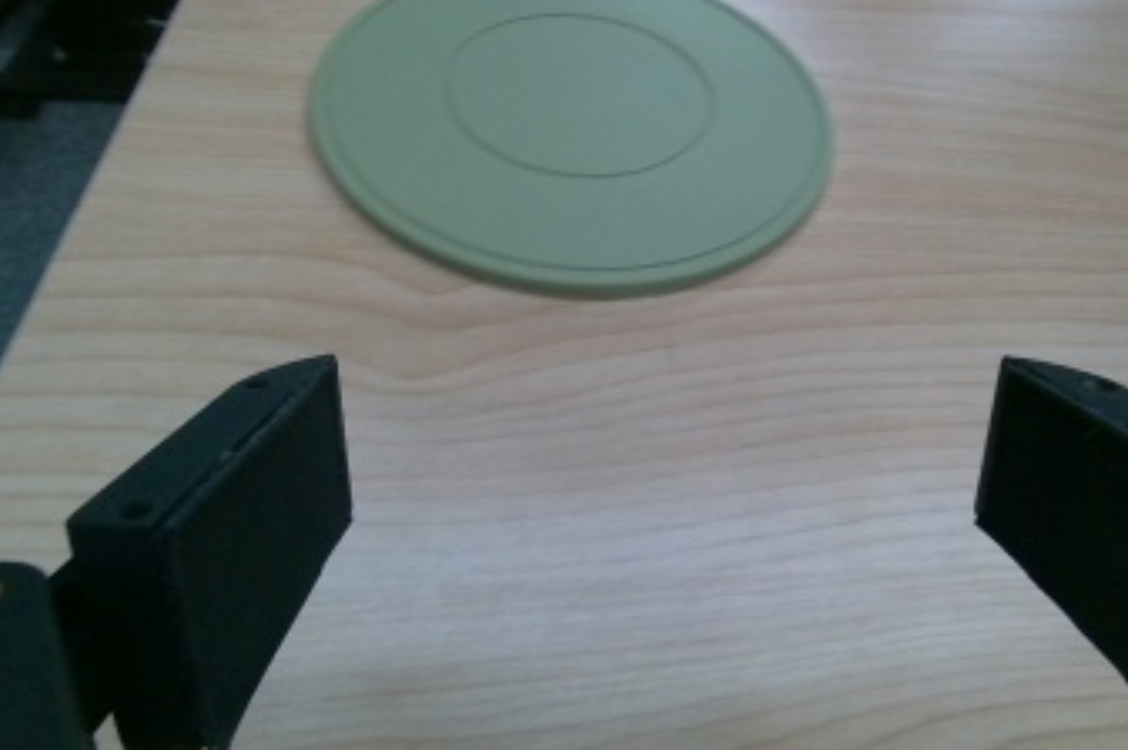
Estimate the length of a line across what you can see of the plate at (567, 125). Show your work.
Real size ≈ 15.3 cm
Opposite edges: (312, 130), (828, 130)
Size in the image = 828 − 312 = 516 px
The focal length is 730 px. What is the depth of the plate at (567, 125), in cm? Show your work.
Depth = focal length × real size ÷ size in the image = 730 × 15.3 ÷ 516 = 21.6 cm
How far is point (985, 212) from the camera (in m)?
0.217
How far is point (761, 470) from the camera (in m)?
0.159
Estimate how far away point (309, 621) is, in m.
0.132
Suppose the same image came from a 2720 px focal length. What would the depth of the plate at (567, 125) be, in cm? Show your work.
Depth = focal length × real size ÷ size in the image = 2720 × 15.3 ÷ 516 = 80.7 cm
